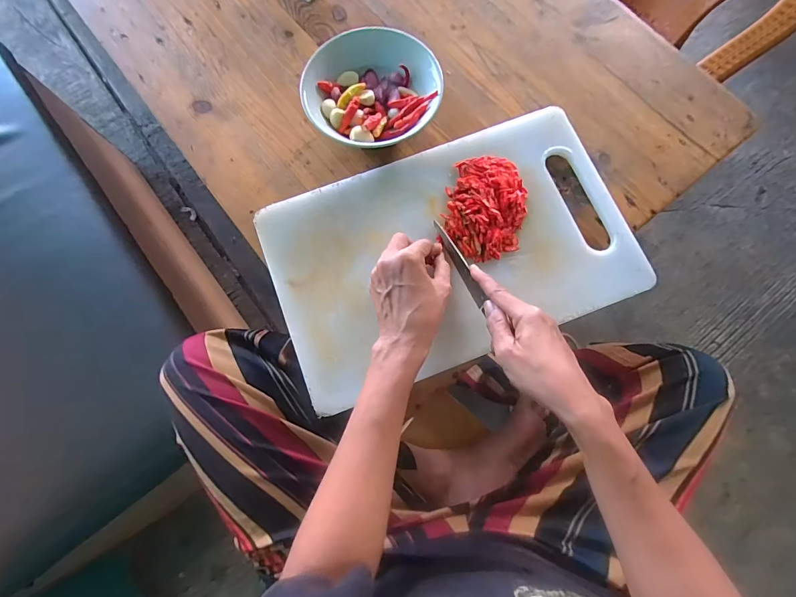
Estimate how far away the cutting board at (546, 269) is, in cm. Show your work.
Edge pixels: (285, 322), (612, 195)
Physical size ≈ 39.8 cm
Apparent size = √((612 - 285)² + (322 - 195)²) = 351 px
Focal length ≈ 380 px
Depth = focal length × physical size / apparent size = 380 × 39.8 / 351 = 43.1 cm
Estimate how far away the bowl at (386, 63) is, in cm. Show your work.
Edge pixels: (299, 87), (444, 87)
Physical size ≈ 17.1 cm
Apparent size = 444 - 299 = 145 px
Depth = focal length × physical size / apparent size = 380 × 17.1 / 145 = 44.8 cm
